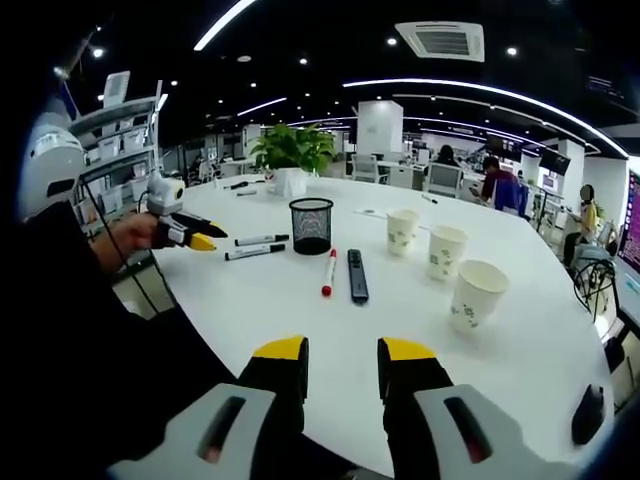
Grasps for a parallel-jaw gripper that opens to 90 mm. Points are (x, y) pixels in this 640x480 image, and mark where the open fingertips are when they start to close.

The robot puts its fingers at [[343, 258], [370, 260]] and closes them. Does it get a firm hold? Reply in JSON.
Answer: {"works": false, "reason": "off_balance"}

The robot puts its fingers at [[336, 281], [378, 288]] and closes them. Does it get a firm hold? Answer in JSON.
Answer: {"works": true}

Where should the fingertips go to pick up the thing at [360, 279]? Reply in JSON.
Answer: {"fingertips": [[342, 274], [368, 274]]}

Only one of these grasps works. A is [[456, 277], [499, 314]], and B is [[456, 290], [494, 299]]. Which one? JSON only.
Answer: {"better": "A", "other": "too_narrow"}

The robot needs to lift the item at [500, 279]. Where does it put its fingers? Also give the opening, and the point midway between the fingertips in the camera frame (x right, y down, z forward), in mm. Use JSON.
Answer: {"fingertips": [[447, 282], [503, 308]], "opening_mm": 90, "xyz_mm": [182, 66, 222]}

